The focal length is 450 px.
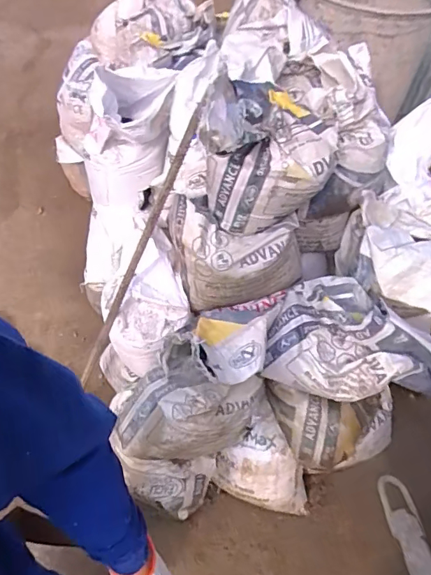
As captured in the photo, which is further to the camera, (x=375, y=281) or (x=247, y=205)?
(x=375, y=281)

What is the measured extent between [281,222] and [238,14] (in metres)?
1.093

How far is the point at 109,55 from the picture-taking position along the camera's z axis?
2097 millimetres

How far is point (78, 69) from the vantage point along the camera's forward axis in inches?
85.35

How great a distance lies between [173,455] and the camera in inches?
47.65

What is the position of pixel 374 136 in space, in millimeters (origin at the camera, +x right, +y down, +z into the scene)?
(423, -411, 1232)

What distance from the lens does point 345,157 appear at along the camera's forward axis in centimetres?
123.8

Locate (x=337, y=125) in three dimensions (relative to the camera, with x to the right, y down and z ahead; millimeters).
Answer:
(322, -437, 1212)

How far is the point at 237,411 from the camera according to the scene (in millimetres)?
1187

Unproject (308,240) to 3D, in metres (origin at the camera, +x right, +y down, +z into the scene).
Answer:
(0.286, -0.150, 1.426)

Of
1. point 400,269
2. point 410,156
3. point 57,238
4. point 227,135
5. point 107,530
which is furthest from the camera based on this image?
point 57,238

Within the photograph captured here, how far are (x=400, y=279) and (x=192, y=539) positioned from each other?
3.097ft

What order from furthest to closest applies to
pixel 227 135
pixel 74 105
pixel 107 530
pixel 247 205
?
pixel 74 105 > pixel 247 205 > pixel 227 135 > pixel 107 530

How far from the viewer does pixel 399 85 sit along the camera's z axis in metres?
1.895

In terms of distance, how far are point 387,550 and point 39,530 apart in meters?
1.145

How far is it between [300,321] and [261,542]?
673 mm

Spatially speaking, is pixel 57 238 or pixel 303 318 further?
pixel 57 238

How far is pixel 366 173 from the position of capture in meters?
1.276

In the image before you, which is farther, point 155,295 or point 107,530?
point 155,295

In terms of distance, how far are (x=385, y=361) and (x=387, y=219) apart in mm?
434

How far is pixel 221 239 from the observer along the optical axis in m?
1.126

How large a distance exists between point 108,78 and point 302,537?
56.58 inches

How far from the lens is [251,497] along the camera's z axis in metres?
1.323
